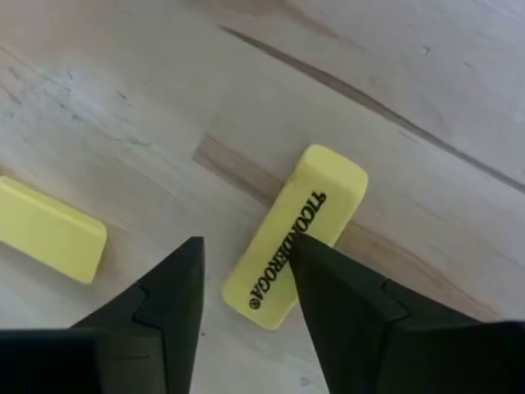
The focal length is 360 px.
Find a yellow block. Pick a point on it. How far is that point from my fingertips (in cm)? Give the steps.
Where the fingertips would meet: at (257, 254), depth ≈ 10.9 cm
Yellow block: at (321, 196), depth ≈ 11.0 cm
Forward = object depth − fingertip depth = 11.0 − 10.9 = 0.1 cm
Right of the fingertips ≈ 2.0 cm
Down from the fingertips ≈ -1.8 cm
Straight-line distance = √(forward² + right² + down²) = √(0.1² + 2.0² + (-1.8)²) = 2.7 cm
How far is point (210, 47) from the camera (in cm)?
12.2
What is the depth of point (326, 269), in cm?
8.2
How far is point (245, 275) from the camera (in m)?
0.117
